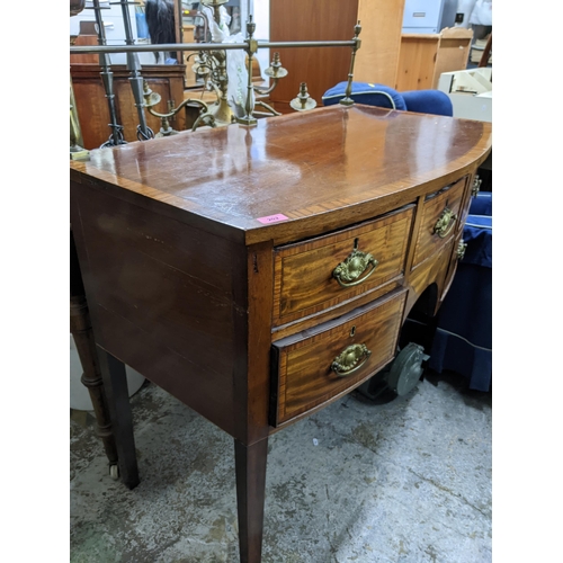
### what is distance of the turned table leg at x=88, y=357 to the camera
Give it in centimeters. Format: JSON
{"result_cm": 226.4}

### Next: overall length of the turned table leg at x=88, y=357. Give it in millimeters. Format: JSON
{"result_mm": 767}

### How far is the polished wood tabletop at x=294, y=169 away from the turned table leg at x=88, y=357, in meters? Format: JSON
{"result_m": 0.916}

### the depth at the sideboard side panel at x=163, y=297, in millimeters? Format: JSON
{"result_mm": 1781}

